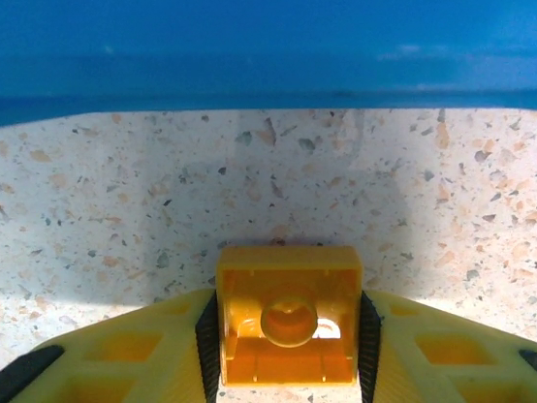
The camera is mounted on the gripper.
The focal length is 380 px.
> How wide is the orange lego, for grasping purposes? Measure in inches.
1.3
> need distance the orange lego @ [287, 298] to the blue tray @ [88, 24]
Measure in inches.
2.9
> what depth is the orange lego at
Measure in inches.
3.3
